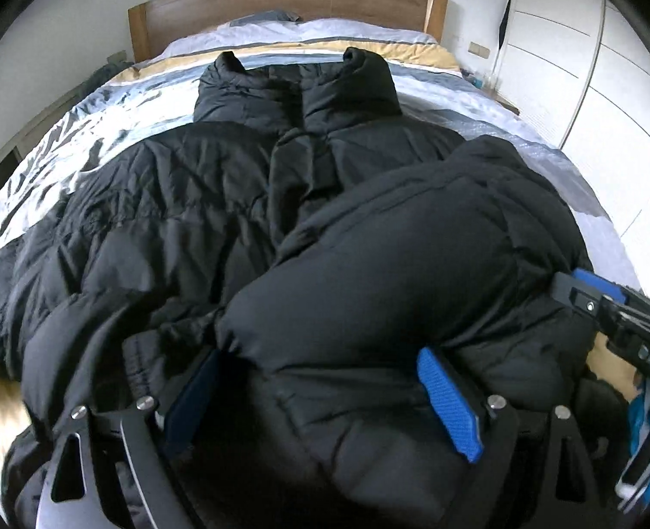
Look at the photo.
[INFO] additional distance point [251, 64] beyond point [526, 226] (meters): 0.552
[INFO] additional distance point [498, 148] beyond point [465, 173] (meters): 0.060
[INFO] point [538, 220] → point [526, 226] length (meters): 0.017
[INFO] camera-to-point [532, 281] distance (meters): 0.100
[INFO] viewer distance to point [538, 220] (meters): 0.114
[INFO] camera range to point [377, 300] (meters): 0.098
